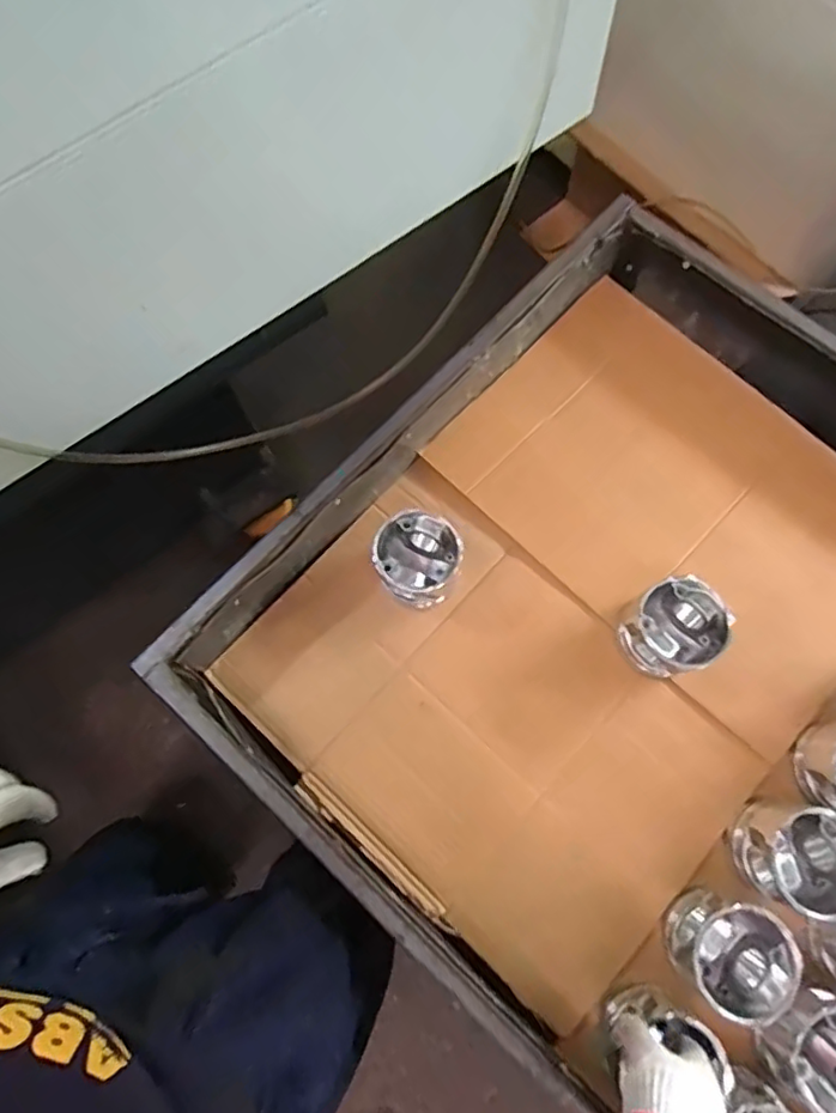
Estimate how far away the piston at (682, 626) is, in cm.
72.3
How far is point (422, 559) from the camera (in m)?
0.70
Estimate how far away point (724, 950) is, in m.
0.58
